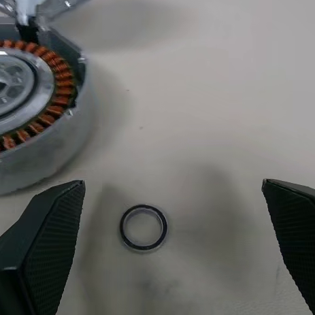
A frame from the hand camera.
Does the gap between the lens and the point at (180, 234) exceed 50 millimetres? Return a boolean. true
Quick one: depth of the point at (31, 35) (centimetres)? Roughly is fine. ~14 centimetres
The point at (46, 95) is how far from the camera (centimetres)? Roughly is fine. ~12 centimetres
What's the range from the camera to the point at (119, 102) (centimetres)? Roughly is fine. ~15 centimetres
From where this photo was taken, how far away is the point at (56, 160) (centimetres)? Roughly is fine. ~11 centimetres
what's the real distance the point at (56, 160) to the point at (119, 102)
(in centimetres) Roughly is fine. ~5 centimetres
